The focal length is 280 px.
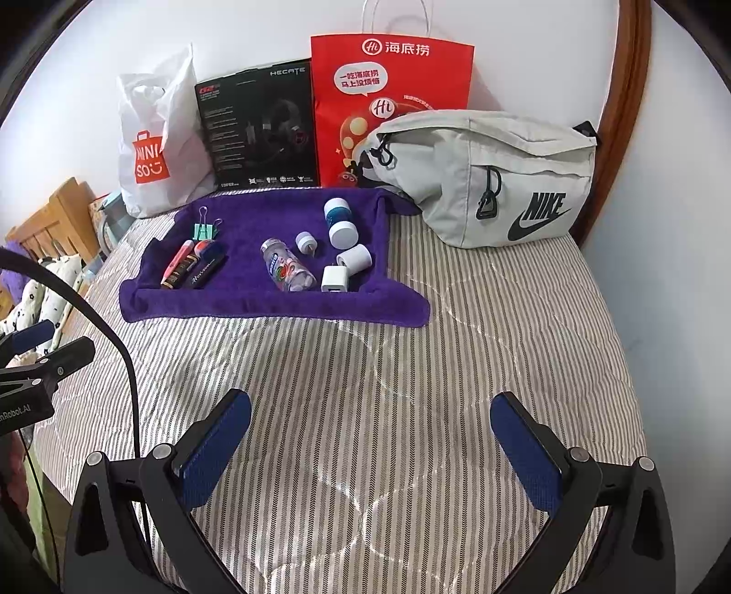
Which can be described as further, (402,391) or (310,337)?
(310,337)

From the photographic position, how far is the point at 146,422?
21.3cm

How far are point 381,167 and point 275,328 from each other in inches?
9.74

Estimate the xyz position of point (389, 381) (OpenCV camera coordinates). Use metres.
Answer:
(0.017, 0.067, 0.258)

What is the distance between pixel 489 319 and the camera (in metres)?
0.302

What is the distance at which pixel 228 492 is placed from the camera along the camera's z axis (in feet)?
0.609

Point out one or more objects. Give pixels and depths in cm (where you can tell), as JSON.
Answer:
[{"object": "small cap", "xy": [305, 241], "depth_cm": 33.5}, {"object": "purple towel", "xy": [256, 306], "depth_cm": 28.3}, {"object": "clear bottle", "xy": [288, 267]}, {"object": "blue-white container", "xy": [341, 222], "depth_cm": 33.5}, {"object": "white charger", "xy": [335, 279], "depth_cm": 29.3}, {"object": "grey Nike waist bag", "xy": [494, 178], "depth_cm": 28.3}]

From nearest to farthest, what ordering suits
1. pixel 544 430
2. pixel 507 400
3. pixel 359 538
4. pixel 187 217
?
pixel 544 430
pixel 507 400
pixel 359 538
pixel 187 217

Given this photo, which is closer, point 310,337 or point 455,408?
point 455,408

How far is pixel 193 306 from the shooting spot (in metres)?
0.282

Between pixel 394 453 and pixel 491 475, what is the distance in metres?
0.092

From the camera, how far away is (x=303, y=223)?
0.390 m

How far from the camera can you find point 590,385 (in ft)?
0.814

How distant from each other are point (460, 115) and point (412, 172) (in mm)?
97

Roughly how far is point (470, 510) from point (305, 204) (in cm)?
43.6

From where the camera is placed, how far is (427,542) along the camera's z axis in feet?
0.552

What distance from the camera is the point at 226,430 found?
0.081m

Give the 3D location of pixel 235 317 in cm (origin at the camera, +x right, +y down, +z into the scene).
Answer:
(-15.5, 0.8, 29.6)
